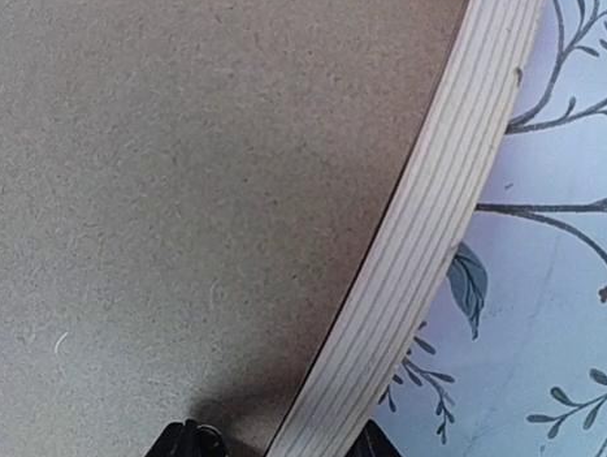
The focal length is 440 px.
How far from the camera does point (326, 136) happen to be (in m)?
0.09

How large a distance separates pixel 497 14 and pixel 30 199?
12.4cm

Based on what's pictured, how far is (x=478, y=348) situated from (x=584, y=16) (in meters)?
0.09

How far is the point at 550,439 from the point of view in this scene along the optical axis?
9.3cm

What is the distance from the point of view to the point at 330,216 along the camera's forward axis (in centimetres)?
9.4

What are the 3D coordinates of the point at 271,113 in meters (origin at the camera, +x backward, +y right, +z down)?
(-0.094, -0.007, -0.025)

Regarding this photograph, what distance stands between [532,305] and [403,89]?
0.06 metres

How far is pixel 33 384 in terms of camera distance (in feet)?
0.34

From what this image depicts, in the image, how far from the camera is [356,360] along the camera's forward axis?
0.09m

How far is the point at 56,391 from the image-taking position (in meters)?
0.10

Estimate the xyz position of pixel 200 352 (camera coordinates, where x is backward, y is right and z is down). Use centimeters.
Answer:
(-9.8, -2.4, 2.9)

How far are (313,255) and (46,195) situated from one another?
0.228 ft

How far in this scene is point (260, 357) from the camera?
0.10 meters

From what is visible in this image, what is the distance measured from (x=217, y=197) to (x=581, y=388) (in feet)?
0.33

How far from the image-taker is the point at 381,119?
0.09 metres

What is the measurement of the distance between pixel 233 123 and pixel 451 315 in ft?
0.21

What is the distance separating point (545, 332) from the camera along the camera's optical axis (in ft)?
0.30

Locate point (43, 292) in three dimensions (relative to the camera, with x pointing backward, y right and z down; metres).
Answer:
(-0.102, -0.068, 0.017)
